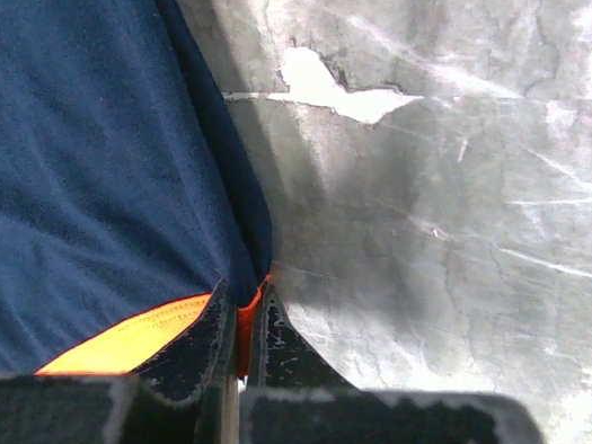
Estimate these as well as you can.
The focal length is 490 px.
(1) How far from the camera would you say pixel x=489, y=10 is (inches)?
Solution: That's 4.0 inches.
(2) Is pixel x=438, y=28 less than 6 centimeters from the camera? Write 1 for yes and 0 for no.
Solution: 0
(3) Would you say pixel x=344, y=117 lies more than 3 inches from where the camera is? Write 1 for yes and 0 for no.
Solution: 1
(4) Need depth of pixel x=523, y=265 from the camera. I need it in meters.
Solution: It's roughly 0.121 meters from the lens.
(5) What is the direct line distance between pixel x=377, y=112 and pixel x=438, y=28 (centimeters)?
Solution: It's about 2.2 centimeters.
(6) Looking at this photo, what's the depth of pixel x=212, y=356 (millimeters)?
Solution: Maybe 86 millimeters.
